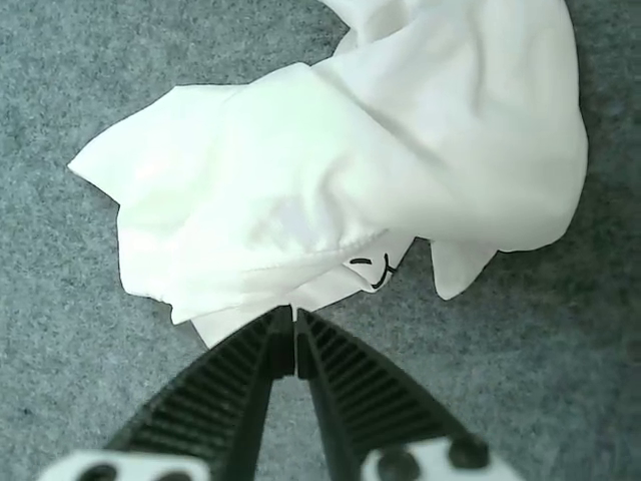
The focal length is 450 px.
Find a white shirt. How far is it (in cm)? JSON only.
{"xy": [331, 170], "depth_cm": 17.5}
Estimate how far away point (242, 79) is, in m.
0.240
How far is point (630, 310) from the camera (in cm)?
19.9
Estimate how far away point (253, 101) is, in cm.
20.1
